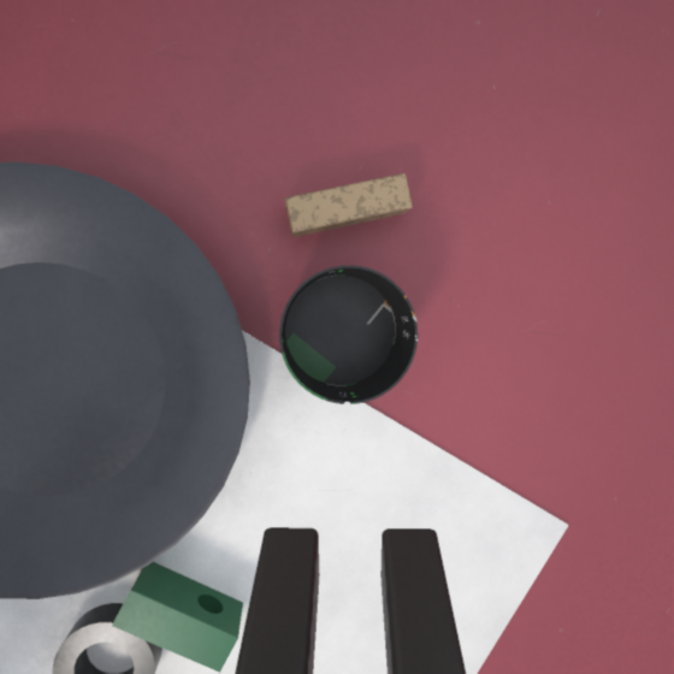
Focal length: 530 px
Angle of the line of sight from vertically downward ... 7°
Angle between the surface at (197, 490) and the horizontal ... 27°
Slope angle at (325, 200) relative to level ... 0°
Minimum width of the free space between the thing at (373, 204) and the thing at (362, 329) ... 2.4cm
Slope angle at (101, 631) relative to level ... 0°
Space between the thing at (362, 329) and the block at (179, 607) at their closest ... 13.6cm
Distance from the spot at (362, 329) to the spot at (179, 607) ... 17.9cm
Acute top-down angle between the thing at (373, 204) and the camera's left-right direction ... 13°
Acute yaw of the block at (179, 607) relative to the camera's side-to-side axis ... 28°
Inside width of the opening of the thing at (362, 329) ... 6.6cm
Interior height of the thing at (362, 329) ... 4.2cm
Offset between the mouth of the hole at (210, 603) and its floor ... 0.7cm
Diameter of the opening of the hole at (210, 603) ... 1.6cm
